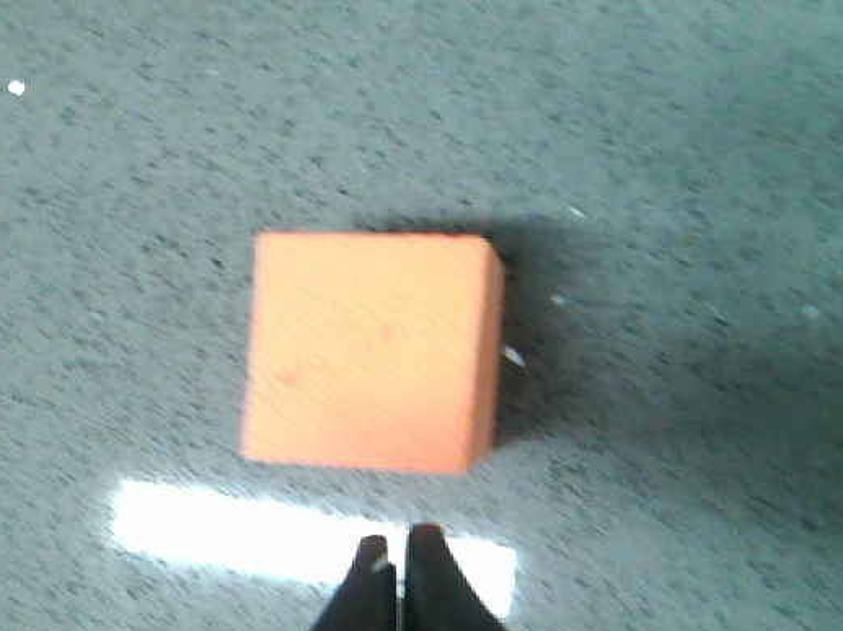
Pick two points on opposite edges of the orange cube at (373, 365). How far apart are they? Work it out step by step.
True size ≈ 5.9 cm
Edges: (367, 469), (382, 233)
Apparent size = √((382 − 367)² + (469 − 233)²) = 236 px
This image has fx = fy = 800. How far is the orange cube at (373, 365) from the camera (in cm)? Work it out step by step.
Distance = focal length × true size ÷ apparent size = 800 × 5.9 ÷ 236 = 20.0 cm
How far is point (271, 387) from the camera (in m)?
0.205
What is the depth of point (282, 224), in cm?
27.2
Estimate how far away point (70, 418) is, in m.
0.286
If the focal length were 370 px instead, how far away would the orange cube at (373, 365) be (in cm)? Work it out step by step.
Distance = focal length × true size ÷ apparent size = 370 × 5.9 ÷ 236 = 9.2 cm
